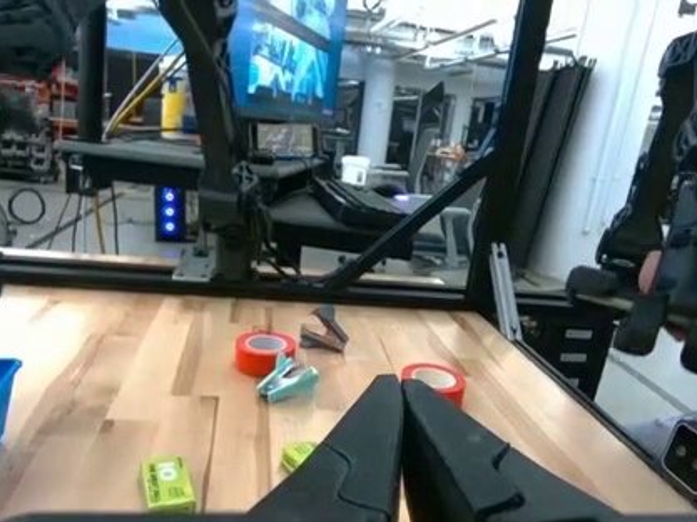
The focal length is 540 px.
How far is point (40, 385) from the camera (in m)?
0.47
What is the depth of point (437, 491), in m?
0.08
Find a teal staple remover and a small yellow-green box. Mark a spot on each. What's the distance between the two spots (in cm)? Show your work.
Teal staple remover: pixel (291, 378), depth ≈ 52.2 cm
Small yellow-green box: pixel (166, 475), depth ≈ 36.1 cm
Offset in the image plane ≈ 8.0 cm
Depth offset = 52.2 - 36.1 = 16.1 cm
Total distance = sqrt(offset in the image plane^2 + depth offset^2) = sqrt(8.0^2 + 16.1^2) = 18.0 cm
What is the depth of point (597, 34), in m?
3.24
